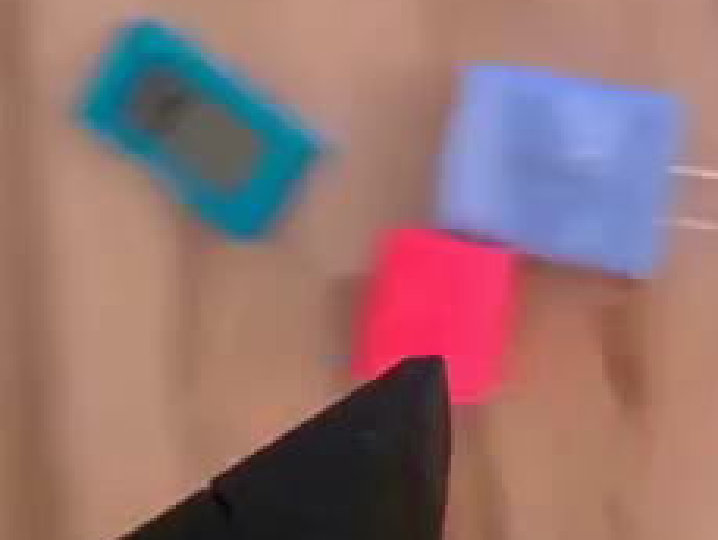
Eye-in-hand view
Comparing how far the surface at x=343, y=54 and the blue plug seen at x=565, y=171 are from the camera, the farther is the surface at x=343, y=54.
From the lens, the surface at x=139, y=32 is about 0.306 meters away.
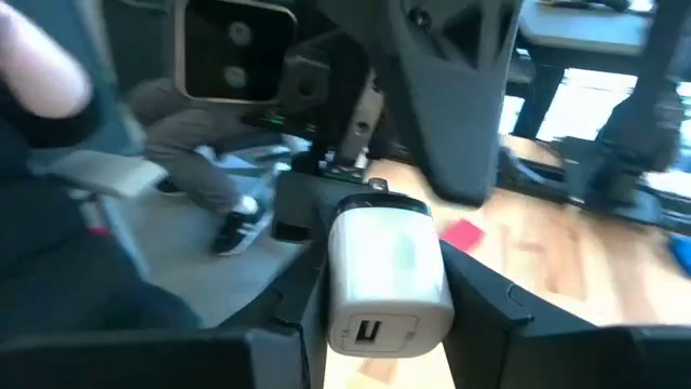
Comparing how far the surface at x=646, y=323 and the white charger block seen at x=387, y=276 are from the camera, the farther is the surface at x=646, y=323.
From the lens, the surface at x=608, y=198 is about 0.505 meters away.
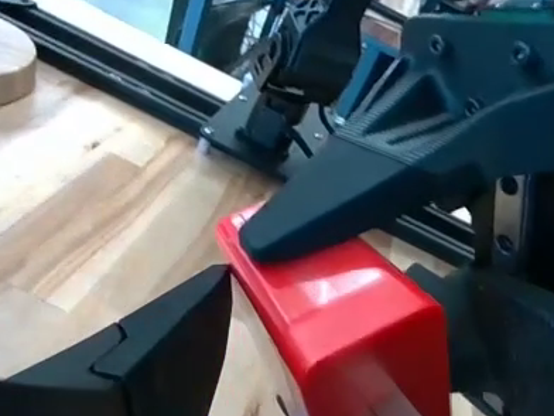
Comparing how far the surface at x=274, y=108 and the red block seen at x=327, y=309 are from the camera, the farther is the surface at x=274, y=108.
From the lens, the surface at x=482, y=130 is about 0.094 meters away.
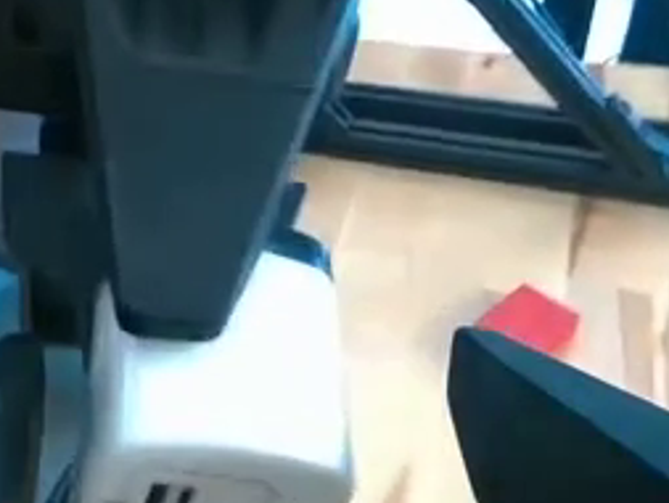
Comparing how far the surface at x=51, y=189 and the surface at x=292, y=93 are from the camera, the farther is the surface at x=51, y=189.
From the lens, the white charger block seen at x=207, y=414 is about 0.100 meters away.
